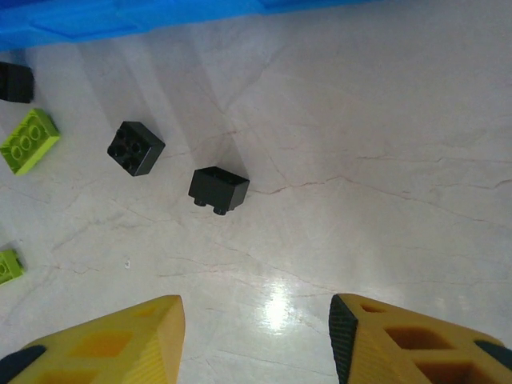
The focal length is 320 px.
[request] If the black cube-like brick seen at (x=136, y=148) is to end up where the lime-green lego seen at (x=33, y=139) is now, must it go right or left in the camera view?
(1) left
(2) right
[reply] 1
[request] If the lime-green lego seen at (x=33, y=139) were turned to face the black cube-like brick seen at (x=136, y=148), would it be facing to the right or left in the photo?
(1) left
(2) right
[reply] 2
